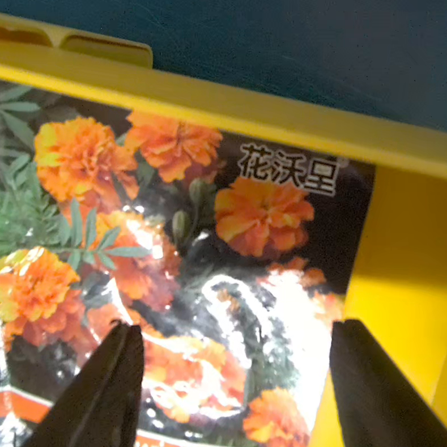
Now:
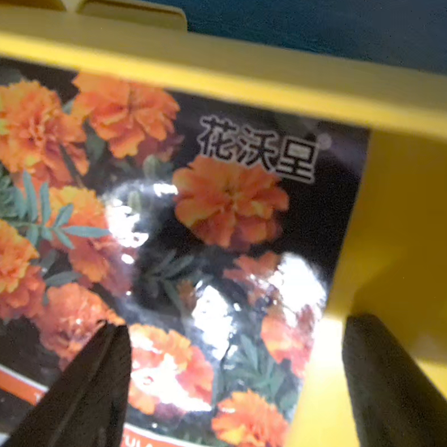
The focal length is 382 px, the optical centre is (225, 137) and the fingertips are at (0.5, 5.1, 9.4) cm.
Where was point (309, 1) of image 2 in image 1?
[259, 45]
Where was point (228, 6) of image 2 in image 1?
[190, 44]
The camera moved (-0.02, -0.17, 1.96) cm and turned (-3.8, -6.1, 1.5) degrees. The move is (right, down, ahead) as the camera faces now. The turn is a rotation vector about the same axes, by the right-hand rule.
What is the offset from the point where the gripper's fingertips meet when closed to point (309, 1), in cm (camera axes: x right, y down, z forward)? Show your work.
Match in image 1: (259, 45)
Lens distortion: small, but non-square pixels can throw off triangulation
Estimated depth ≈ 15.5 cm
Right of the camera ≈ 3.4 cm
Down from the camera ≈ -5.1 cm
From the fingertips = (right, down, depth) - fingertips = (3.4, -5.1, 15.5) - (0.5, 5.1, 9.4) = (2.9, -10.2, 6.1) cm
Between the fingers? no
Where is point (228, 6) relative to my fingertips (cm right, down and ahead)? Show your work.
Match in image 1: (190, 44)
Lens distortion: small, but non-square pixels can throw off triangulation
Estimated depth ≈ 16.7 cm
Right of the camera ≈ 0.1 cm
Down from the camera ≈ -5.3 cm
From the fingertips = (right, down, depth) - fingertips = (0.1, -5.3, 16.7) - (0.5, 5.1, 9.4) = (-0.4, -10.4, 7.3) cm
Between the fingers? no
